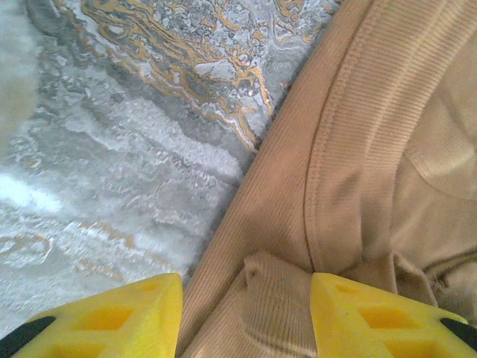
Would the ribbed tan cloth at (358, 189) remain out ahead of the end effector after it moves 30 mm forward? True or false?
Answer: true
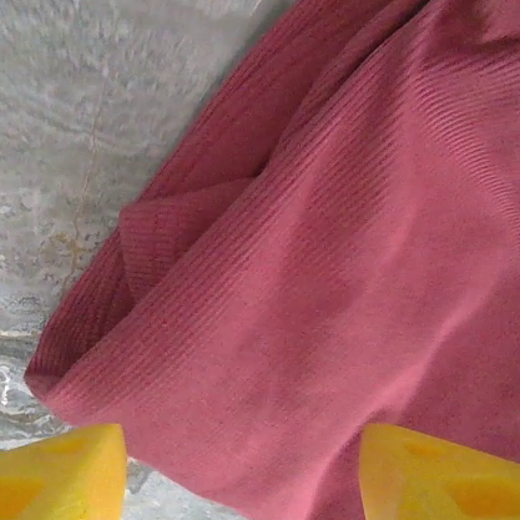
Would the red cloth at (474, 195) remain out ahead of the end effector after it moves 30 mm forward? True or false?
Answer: true
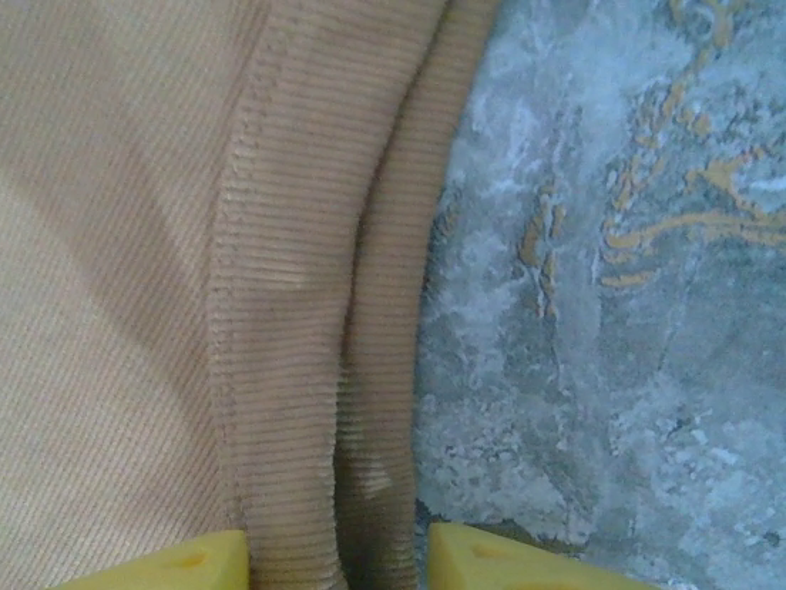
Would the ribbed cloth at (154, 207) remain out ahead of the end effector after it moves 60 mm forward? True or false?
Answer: false
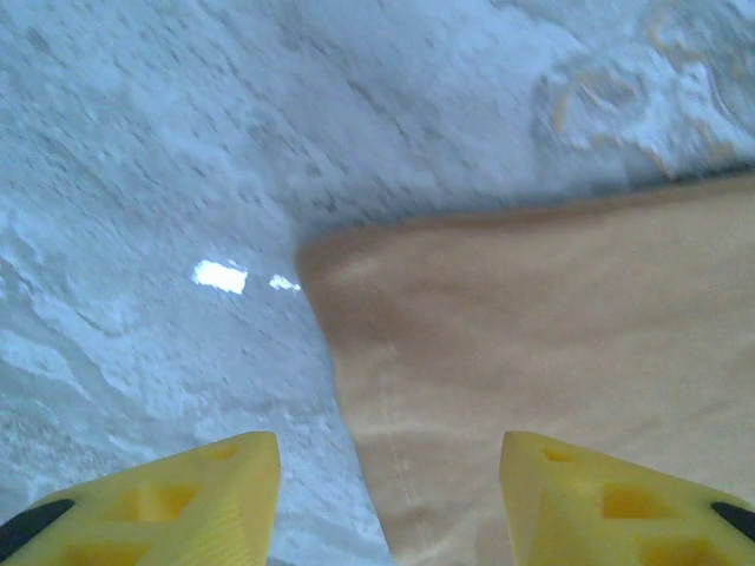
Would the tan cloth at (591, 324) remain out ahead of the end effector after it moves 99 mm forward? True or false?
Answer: false
